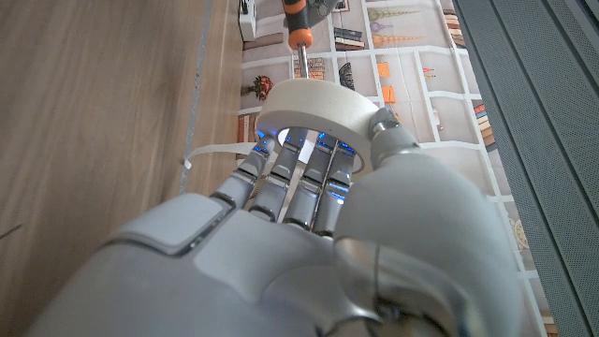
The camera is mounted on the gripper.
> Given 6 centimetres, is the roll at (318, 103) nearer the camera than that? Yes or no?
no
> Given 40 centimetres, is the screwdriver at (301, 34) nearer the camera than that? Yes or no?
yes
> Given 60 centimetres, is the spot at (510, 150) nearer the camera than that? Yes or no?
no
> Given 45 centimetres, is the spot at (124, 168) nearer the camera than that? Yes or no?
yes
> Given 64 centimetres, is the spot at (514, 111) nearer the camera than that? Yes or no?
no
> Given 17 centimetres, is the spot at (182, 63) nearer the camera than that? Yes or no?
no
